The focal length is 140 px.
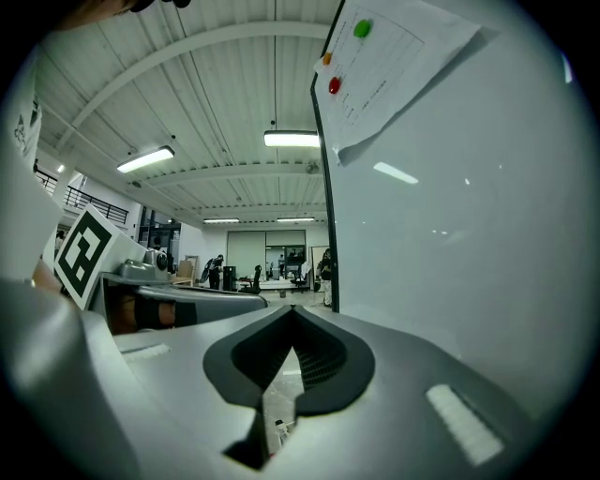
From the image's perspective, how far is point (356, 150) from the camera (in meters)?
0.15

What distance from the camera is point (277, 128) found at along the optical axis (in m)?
1.58

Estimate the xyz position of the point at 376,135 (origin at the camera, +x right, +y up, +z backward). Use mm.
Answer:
(77, 101, -112)

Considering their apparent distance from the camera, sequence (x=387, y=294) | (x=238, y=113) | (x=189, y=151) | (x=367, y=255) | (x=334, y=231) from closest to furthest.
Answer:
(x=387, y=294) → (x=367, y=255) → (x=334, y=231) → (x=238, y=113) → (x=189, y=151)

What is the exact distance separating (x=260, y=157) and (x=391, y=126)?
2.46 metres

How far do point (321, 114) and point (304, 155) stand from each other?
2.17m

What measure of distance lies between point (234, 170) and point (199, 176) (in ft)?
2.28

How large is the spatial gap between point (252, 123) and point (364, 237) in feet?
6.69

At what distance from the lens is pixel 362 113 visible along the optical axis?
125 mm

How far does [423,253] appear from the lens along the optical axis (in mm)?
78

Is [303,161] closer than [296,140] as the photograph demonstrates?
No

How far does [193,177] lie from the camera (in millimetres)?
2129

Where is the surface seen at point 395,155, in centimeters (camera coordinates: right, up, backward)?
(8.1, 6.9, -9.5)

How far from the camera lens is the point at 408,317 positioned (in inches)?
3.31

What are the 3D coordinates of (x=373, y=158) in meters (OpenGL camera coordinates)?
(0.075, 0.078, -0.121)

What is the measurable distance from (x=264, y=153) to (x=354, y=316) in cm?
243.8

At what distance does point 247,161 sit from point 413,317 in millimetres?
2684

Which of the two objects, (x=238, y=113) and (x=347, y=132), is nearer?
(x=347, y=132)

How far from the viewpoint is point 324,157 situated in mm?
243

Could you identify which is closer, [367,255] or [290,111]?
[367,255]

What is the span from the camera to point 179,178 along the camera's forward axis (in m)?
2.10

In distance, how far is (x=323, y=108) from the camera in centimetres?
22.7

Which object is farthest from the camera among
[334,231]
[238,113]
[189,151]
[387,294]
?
[189,151]
